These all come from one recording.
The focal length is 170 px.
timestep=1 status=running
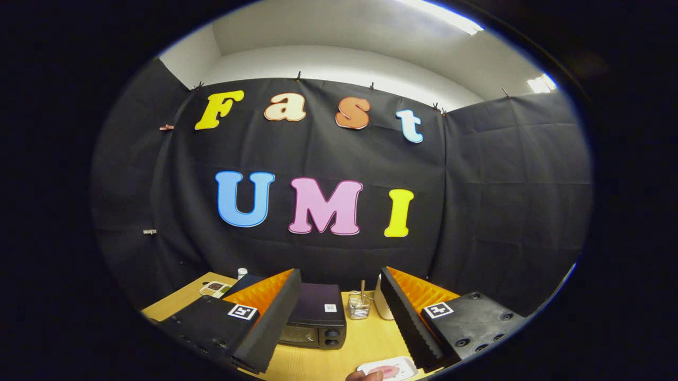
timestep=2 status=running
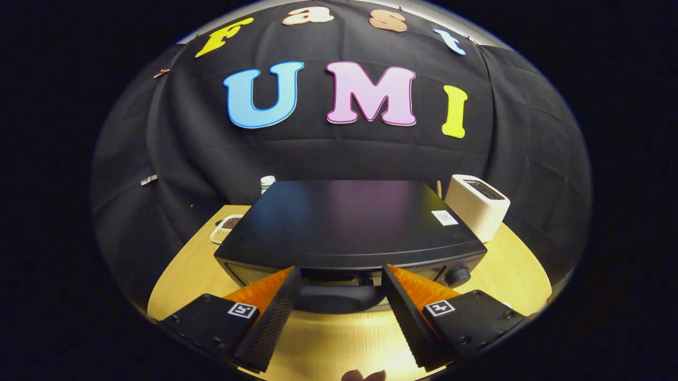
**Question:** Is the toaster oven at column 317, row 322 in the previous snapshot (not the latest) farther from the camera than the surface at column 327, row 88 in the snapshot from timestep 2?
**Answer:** no

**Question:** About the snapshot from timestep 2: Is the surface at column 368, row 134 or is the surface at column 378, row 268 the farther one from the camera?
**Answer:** the surface at column 368, row 134

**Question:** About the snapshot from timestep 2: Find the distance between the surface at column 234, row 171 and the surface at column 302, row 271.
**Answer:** 69.2 cm

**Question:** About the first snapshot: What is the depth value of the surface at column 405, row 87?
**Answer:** 107.3 cm

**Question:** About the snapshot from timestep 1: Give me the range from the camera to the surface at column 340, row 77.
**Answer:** 96.4 cm

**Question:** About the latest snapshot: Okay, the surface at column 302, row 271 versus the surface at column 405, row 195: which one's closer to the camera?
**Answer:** the surface at column 302, row 271

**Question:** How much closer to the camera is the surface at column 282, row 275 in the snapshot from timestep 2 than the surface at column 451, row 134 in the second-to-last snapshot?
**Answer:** 88.0 cm

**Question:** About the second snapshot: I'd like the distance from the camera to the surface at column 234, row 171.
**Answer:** 64.1 cm

